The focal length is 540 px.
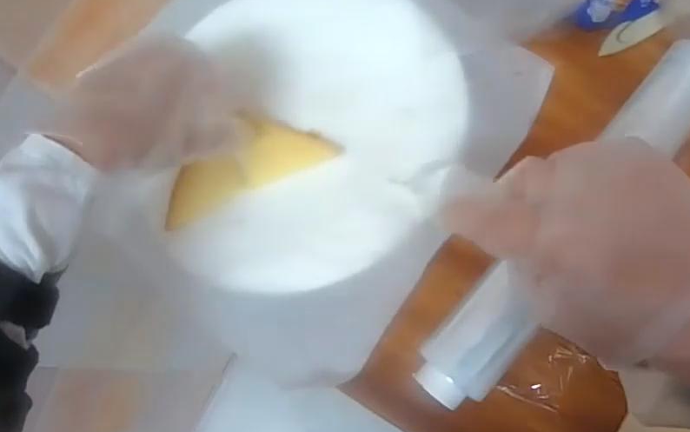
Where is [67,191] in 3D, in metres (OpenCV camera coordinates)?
(-0.130, -0.015, 0.227)

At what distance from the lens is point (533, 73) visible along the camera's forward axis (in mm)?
366

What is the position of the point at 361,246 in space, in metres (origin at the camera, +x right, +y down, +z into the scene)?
(0.011, 0.020, 0.348)

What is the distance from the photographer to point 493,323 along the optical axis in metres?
0.31

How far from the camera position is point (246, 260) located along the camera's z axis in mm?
368

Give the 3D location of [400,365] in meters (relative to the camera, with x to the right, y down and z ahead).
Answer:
(0.036, 0.101, 0.350)

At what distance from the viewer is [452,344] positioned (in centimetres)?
31.0

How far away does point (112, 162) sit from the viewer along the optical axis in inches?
9.74

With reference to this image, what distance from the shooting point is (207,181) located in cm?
39.7

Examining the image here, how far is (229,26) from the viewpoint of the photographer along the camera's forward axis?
42.1cm

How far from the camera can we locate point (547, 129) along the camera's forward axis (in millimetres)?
382

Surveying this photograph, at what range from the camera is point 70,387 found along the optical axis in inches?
24.45
